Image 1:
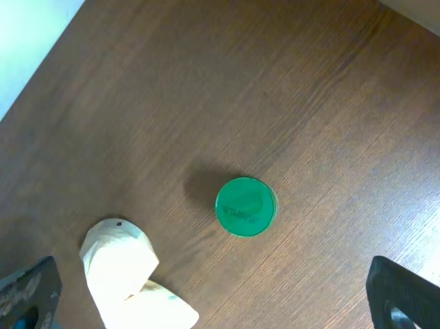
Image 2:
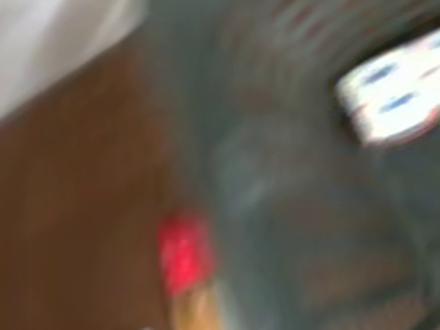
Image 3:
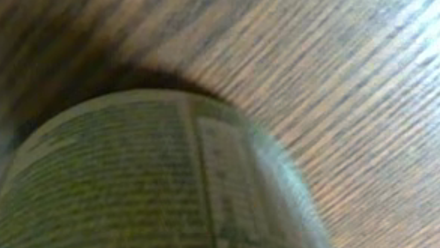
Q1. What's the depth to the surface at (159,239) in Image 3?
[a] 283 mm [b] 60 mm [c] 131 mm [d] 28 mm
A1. b

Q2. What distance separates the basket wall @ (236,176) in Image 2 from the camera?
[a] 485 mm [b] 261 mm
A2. b

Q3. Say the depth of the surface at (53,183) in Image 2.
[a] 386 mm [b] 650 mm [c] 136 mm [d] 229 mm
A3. b

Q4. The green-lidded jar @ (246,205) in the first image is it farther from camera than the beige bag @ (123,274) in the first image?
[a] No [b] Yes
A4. a

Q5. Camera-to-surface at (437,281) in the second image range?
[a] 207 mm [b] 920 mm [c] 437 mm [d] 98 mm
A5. c

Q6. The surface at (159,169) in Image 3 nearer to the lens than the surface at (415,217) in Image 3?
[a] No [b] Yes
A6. b

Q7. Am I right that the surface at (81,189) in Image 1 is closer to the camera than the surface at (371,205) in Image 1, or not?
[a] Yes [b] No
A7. b

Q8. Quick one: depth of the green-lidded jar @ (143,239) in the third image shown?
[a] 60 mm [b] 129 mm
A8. a

